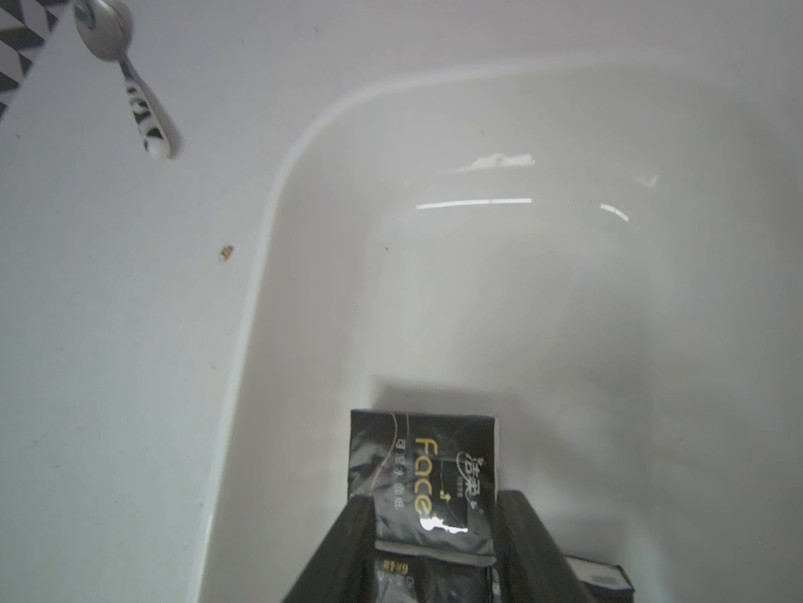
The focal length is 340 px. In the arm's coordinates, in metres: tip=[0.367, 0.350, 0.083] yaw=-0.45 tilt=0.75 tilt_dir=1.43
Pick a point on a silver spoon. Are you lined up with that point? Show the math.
Silver spoon: pixel (102, 28)
Going straight down, the gripper lands at: (444, 471)
Gap right in the image ≈ -0.292 m
Gap up in the image ≈ 0.311 m
Image right, in the arm's axes = (cos(yaw), sin(yaw)) = (cos(-0.45), sin(-0.45)) = (0.900, -0.435)
Image up, in the arm's axes = (-sin(yaw), cos(yaw)) = (0.435, 0.900)
Move = gap right · image right + gap up · image up = -0.292 · (0.900, -0.435) + 0.311 · (0.435, 0.900) = (-0.128, 0.407) m
Target = tip + move = (0.367, 0.350) + (-0.128, 0.407) = (0.239, 0.757) m
Length of the move = √((-0.128)² + 0.407²) = 0.427 m
Lined up (within 0.02 m)? 0.427 ≥ 0.02, so no
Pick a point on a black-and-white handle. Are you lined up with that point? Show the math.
Black-and-white handle: pixel (153, 135)
Going straight down, the gripper lands at: (444, 471)
Gap right in the image ≈ -0.208 m
Gap up in the image ≈ 0.194 m
Image right, in the arm's axes = (cos(yaw), sin(yaw)) = (cos(-0.45), sin(-0.45)) = (0.900, -0.435)
Image up, in the arm's axes = (-sin(yaw), cos(yaw)) = (0.435, 0.900)
Move = gap right · image right + gap up · image up = -0.208 · (0.900, -0.435) + 0.194 · (0.435, 0.900) = (-0.103, 0.265) m
Target = tip + move = (0.367, 0.350) + (-0.103, 0.265) = (0.264, 0.615) m
Length of the move = √((-0.103)² + 0.265²) = 0.284 m
Lined up (within 0.02 m)? 0.284 ≥ 0.02, so no
